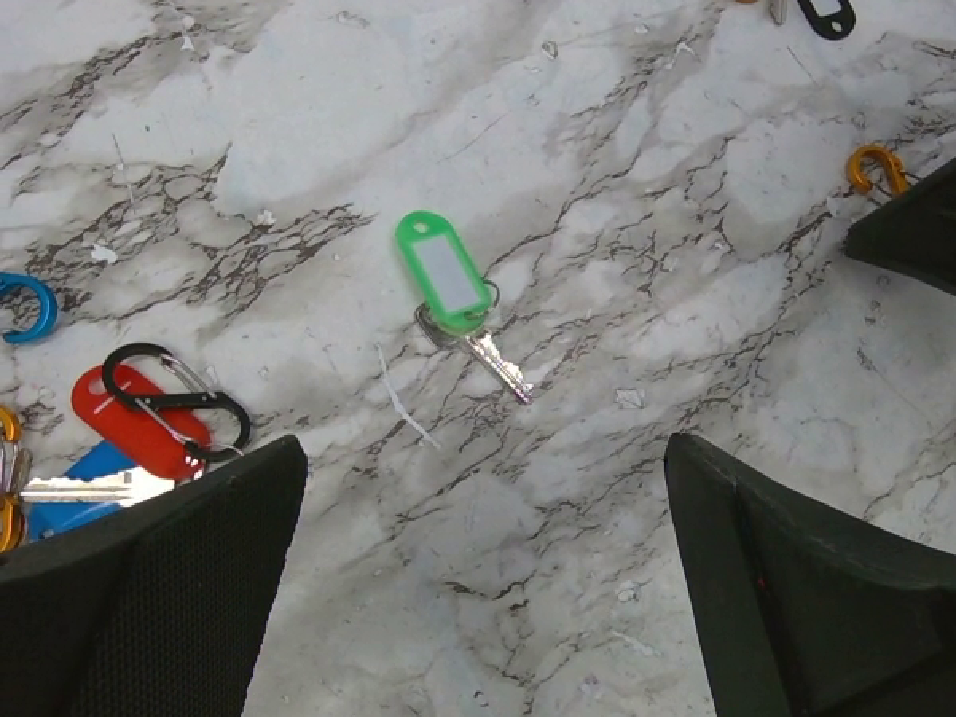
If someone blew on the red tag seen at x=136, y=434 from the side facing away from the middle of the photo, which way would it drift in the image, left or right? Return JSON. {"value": "right"}
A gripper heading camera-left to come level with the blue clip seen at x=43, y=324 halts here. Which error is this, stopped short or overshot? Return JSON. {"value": "stopped short"}
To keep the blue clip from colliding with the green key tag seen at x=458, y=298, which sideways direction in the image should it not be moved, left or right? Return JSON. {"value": "right"}
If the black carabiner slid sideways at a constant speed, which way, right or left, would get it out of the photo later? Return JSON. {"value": "right"}
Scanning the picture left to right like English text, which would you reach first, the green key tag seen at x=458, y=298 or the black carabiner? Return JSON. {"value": "the black carabiner"}
